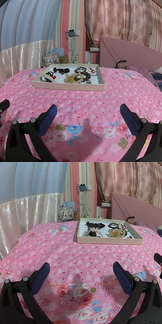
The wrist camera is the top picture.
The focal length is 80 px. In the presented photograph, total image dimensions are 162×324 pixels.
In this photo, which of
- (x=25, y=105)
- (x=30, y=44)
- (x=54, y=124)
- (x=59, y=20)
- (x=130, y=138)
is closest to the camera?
(x=130, y=138)

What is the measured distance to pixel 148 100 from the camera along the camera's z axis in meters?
0.220

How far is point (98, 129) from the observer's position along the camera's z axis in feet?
0.541

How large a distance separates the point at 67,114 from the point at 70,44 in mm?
1226

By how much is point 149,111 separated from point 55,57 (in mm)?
1022

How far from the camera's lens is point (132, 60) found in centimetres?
112.8

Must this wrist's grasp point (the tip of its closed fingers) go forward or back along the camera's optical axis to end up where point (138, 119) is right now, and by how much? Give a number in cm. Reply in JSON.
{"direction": "back", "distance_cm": 6.9}

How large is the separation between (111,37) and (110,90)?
1190 millimetres

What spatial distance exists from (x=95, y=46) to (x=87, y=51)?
0.150 m

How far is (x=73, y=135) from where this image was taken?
151 millimetres

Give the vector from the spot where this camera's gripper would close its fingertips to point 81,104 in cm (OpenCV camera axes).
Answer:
(-1.3, 4.0, 11.9)

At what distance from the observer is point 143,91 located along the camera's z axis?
0.268m

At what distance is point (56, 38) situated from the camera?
3.727ft

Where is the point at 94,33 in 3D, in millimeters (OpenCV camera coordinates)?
(213, -793, 1072)

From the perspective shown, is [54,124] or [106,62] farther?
[106,62]

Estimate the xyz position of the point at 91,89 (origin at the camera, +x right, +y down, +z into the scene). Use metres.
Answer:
(0.041, 0.035, 0.306)

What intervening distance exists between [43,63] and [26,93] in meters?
0.721

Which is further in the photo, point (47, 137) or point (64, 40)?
point (64, 40)

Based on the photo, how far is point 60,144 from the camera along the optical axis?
0.128 metres

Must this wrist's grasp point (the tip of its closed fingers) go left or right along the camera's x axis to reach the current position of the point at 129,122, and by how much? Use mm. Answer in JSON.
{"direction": "right", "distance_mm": 44}

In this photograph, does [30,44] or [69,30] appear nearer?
[30,44]

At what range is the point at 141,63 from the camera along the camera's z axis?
1.129 metres

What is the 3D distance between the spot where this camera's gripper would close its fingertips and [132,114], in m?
0.076

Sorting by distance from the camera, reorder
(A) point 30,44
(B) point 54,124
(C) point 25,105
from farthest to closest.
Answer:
1. (A) point 30,44
2. (C) point 25,105
3. (B) point 54,124

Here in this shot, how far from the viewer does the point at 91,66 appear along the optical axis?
49.9cm

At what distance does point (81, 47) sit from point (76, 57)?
20.5 centimetres

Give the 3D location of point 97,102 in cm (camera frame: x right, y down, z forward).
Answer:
(5.5, 7.4, 25.2)
